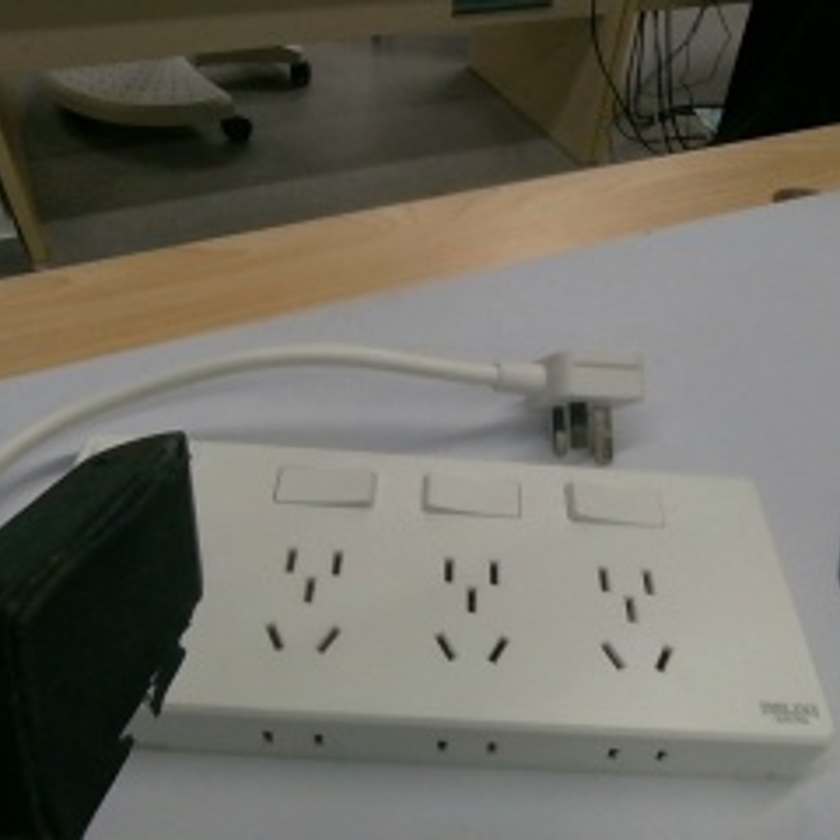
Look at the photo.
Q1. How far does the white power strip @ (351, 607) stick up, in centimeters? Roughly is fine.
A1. 3 cm.

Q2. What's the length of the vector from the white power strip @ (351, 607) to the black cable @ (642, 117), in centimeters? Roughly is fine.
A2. 183 cm.

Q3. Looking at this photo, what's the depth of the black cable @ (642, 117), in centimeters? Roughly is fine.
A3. 179 cm.

